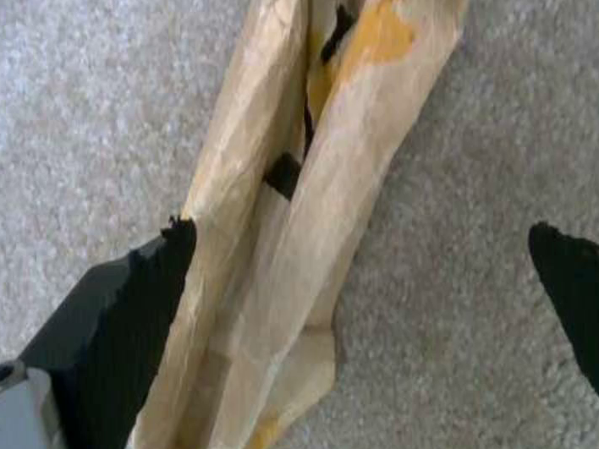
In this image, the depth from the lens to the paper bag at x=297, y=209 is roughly 11 centimeters.
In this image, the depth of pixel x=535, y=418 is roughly 14 centimeters.
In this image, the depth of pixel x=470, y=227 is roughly 15 centimeters.
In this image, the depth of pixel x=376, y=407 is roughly 16 centimeters.
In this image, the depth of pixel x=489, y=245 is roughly 15 centimeters.
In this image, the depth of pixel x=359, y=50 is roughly 11 centimeters.
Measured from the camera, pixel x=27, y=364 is 8 centimeters away.
